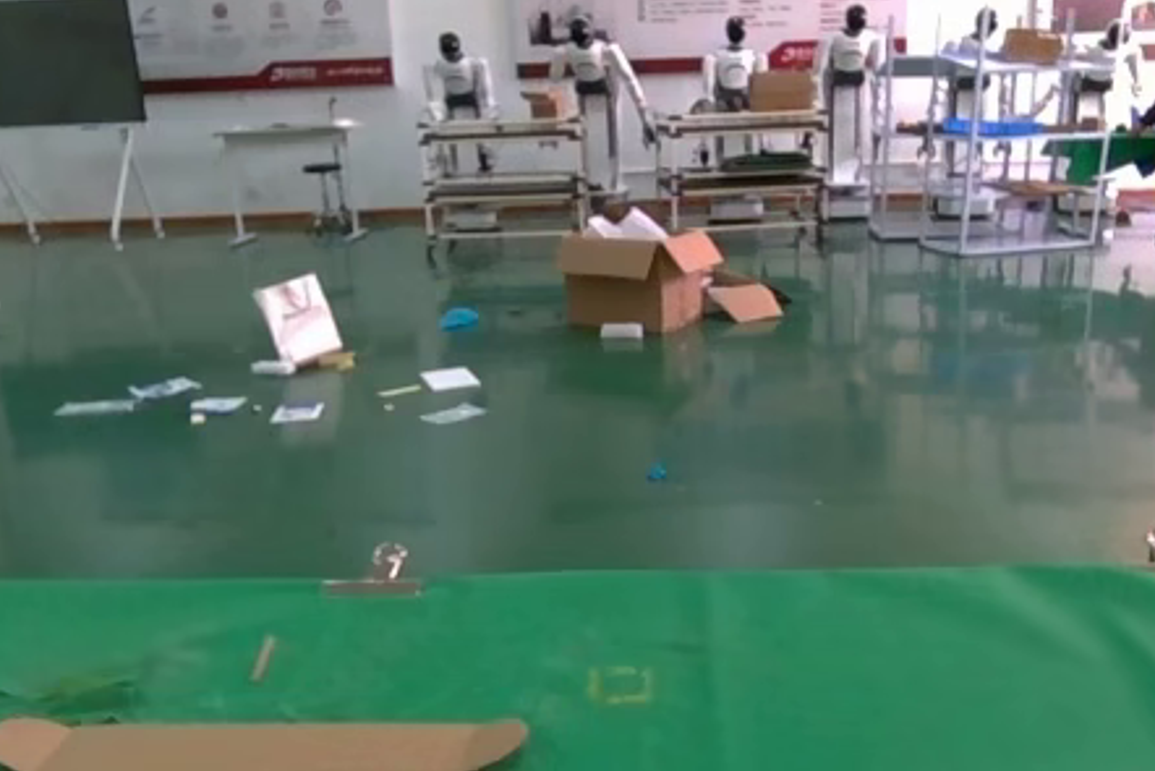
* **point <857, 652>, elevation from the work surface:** 0.0 in.
